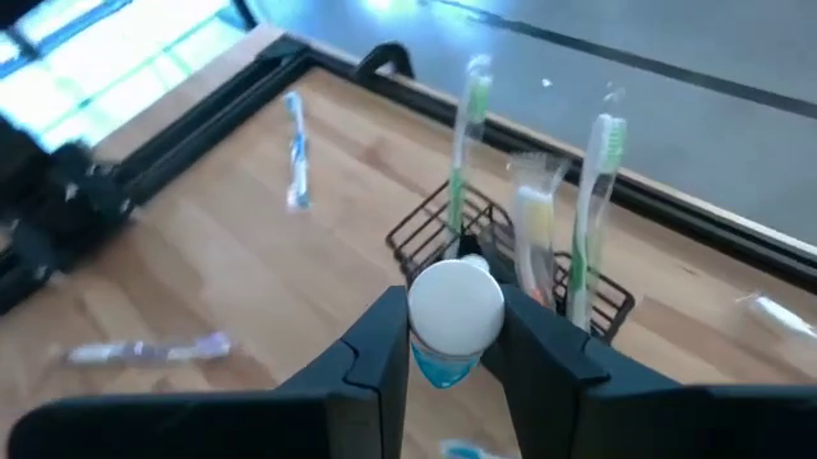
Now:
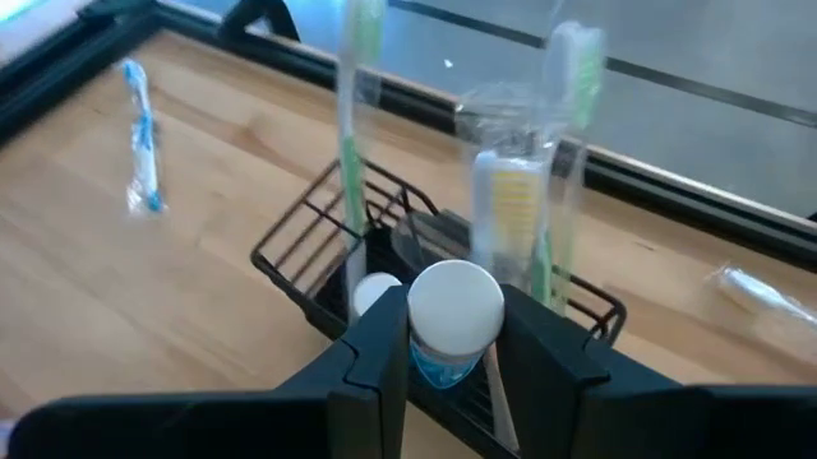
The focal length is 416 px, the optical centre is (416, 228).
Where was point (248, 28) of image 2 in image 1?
[377, 70]
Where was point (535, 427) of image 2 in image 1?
on the gripper
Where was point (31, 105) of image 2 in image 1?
[226, 124]
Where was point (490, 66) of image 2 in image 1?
[589, 88]
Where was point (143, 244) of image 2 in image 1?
[296, 229]
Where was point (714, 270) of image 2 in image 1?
[744, 296]
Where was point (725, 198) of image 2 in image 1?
[767, 236]
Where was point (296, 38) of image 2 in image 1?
[412, 77]
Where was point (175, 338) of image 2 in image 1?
[315, 297]
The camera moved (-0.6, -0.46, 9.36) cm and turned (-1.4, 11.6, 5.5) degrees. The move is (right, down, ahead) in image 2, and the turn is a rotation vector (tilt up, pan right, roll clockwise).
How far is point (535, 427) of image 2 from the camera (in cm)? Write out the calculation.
In image 1: it moves with the camera, so can't triangulate
Depth by eye ~ 7.5 cm
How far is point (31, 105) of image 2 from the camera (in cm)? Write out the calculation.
In image 1: (226, 124)
Lens distortion: small
With the camera's turn undone = (226, 124) rotated by (1.4, -11.6, -5.5) degrees = (99, 125)
Disparity in x = 99 - 31 = 68 px
Pixels from centre = 99 - 416 = -317 px
Depth = (focal length * move right - pixels from centre * move ahead) / disparity = (416 * (-0.6) - (-317) * 9.36) / 68 = (-249.6 - (-2967.12)) / 68 = 2717.52 / 68 = 40.0 cm
